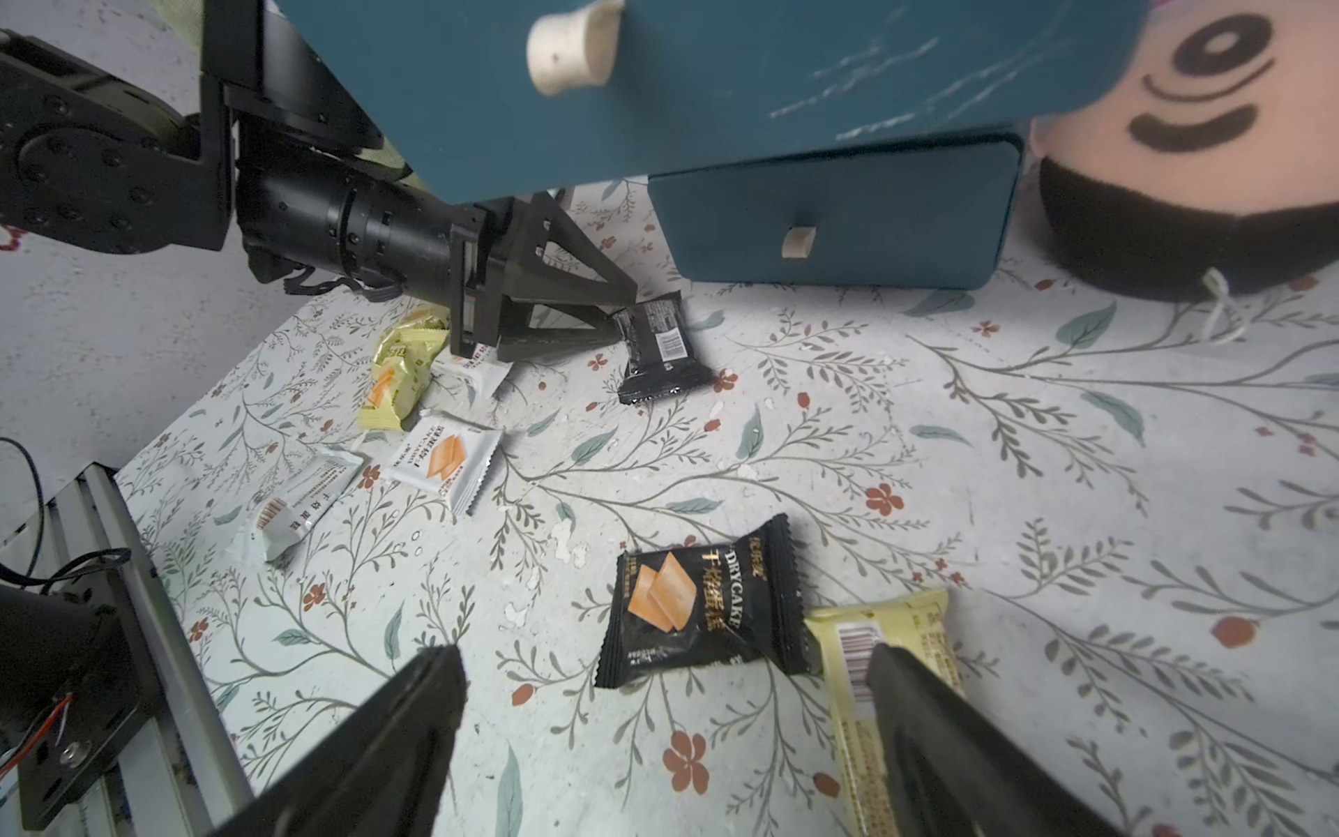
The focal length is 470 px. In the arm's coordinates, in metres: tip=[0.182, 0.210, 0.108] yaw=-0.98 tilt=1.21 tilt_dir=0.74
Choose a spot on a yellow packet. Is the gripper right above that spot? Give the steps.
Yellow packet: at (904, 623)
Going straight down, the gripper lands at: (769, 753)
Error right in the image ≈ 0.054 m
Error up in the image ≈ 0.030 m
Image right, in the arm's axes = (cos(yaw), sin(yaw)) = (cos(-0.98), sin(-0.98)) = (0.557, -0.830)
Image up, in the arm's axes = (-sin(yaw), cos(yaw)) = (0.830, 0.557)
Move = error right × image right + error up × image up = 0.054 × (0.557, -0.830) + 0.030 × (0.830, 0.557) = (0.055, -0.028) m
Goal = tip + move = (0.182, 0.210) + (0.055, -0.028) = (0.237, 0.182) m
Length of the move = √(0.055² + (-0.028)²) = 0.062 m
Lined up (within 0.02 m)? 0.062 ≥ 0.02, so no
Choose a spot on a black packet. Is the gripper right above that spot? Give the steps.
Black packet: at (667, 370)
Going straight down, the gripper lands at: (769, 753)
Error right in the image ≈ -0.032 m
Error up in the image ≈ 0.172 m
Image right, in the arm's axes = (cos(yaw), sin(yaw)) = (cos(-0.98), sin(-0.98)) = (0.557, -0.830)
Image up, in the arm's axes = (-sin(yaw), cos(yaw)) = (0.830, 0.557)
Move = error right × image right + error up × image up = -0.032 × (0.557, -0.830) + 0.172 × (0.830, 0.557) = (0.125, 0.122) m
Goal = tip + move = (0.182, 0.210) + (0.125, 0.122) = (0.307, 0.332) m
Length of the move = √(0.125² + 0.122²) = 0.175 m
Lined up (within 0.02 m)? 0.175 ≥ 0.02, so no
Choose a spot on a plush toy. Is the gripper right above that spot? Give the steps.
Plush toy: at (1192, 169)
Going straight down, the gripper lands at: (769, 753)
Error right in the image ≈ 0.185 m
Error up in the image ≈ 0.147 m
Image right, in the arm's axes = (cos(yaw), sin(yaw)) = (cos(-0.98), sin(-0.98)) = (0.557, -0.830)
Image up, in the arm's axes = (-sin(yaw), cos(yaw)) = (0.830, 0.557)
Move = error right × image right + error up × image up = 0.185 × (0.557, -0.830) + 0.147 × (0.830, 0.557) = (0.225, -0.072) m
Goal = tip + move = (0.182, 0.210) + (0.225, -0.072) = (0.407, 0.138) m
Length of the move = √(0.225² + (-0.072)²) = 0.236 m
Lined up (within 0.02 m)? 0.236 ≥ 0.02, so no
